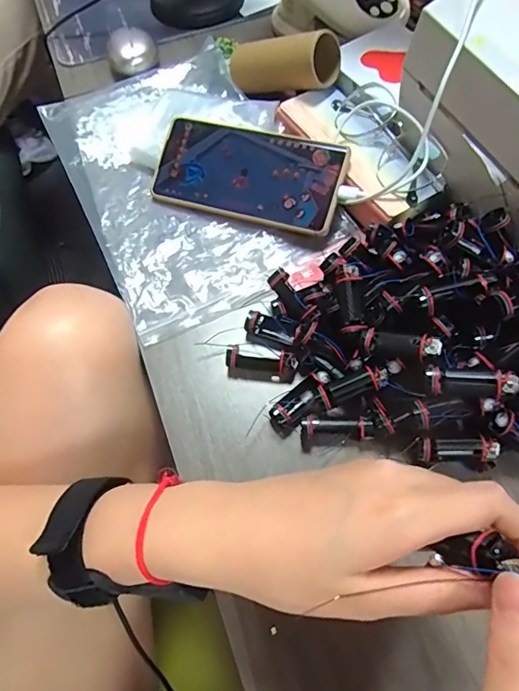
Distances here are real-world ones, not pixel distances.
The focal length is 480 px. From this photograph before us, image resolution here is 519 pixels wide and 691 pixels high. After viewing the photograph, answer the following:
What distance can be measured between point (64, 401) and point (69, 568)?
114mm

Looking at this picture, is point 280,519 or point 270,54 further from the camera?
point 270,54

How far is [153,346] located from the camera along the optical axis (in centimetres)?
36.2

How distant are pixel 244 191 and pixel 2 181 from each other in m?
0.80

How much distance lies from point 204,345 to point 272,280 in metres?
0.07

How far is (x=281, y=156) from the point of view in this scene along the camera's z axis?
1.298ft

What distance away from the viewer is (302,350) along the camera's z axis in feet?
1.11

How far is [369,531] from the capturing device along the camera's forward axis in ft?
0.63

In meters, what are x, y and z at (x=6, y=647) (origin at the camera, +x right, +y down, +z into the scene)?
(-0.179, 0.215, 0.341)

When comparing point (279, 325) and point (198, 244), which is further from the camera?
point (198, 244)

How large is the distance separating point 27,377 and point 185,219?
7.45 inches

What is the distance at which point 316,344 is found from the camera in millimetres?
336

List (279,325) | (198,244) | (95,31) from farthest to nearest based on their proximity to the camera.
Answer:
(95,31) > (198,244) > (279,325)

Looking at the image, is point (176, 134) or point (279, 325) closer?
point (279, 325)

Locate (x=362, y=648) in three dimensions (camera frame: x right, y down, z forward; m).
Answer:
(0.059, 0.174, 0.276)

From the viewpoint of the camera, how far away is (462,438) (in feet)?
0.97

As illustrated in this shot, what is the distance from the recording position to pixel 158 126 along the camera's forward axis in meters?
0.44

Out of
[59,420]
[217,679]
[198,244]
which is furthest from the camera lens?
[217,679]

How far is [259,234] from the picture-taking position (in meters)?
0.40

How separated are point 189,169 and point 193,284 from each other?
0.358 feet

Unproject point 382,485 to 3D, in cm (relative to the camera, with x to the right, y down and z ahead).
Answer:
(5.1, 5.9, 20.0)

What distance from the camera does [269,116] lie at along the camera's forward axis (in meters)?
0.43

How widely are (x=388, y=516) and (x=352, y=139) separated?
323 millimetres
